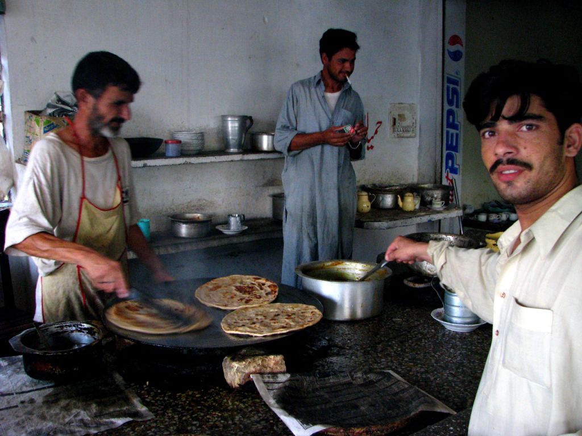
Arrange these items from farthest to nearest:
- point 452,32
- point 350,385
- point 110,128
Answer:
point 452,32 → point 110,128 → point 350,385

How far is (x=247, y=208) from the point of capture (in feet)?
16.3

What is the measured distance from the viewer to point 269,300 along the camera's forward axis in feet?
8.09

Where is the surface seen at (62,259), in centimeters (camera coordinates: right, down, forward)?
(-86, 15, 205)

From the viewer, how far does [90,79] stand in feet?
7.01

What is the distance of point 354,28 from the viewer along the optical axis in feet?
17.5

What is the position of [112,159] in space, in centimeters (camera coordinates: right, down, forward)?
(-78, -25, 239)

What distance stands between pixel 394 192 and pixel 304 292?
290 centimetres

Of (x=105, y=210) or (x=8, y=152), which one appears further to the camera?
(x=8, y=152)

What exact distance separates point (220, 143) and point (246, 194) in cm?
53

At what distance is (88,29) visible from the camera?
156 inches

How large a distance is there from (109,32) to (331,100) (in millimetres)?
1715

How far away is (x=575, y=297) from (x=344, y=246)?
3.00 meters

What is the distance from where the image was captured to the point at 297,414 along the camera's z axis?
5.25 ft

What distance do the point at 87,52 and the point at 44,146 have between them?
2058mm

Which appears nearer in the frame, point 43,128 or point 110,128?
point 110,128

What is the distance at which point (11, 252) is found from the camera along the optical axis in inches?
83.7

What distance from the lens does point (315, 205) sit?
13.2 ft

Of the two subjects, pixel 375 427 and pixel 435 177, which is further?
pixel 435 177

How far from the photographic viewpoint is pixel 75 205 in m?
2.25

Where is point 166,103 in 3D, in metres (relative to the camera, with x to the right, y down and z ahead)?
(-1.00, -0.92, 4.39)

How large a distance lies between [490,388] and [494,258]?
0.48 metres

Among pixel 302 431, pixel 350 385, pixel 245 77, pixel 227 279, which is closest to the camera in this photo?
pixel 302 431
